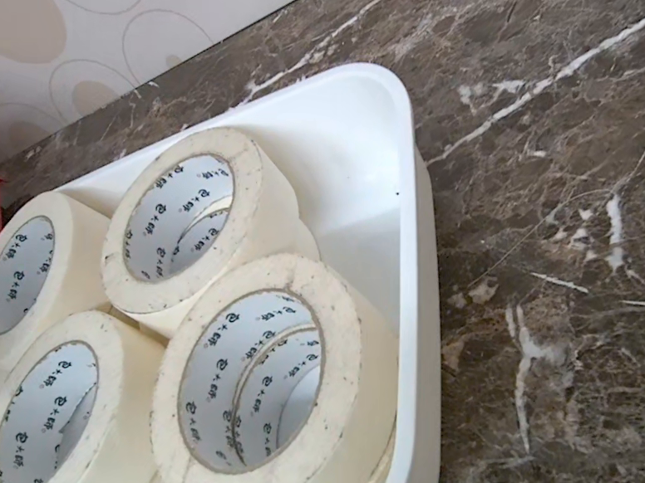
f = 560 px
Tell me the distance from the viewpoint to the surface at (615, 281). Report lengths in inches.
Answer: Approx. 10.1 inches.
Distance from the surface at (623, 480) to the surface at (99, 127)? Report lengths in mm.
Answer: Approx. 575 millimetres.
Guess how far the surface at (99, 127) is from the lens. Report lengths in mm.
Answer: Approx. 623 millimetres.
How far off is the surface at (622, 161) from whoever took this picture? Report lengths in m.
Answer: Approx. 0.283 metres.
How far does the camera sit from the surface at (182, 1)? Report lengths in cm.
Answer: Approx. 59.2 centimetres.
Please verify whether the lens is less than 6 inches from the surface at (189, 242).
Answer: No.
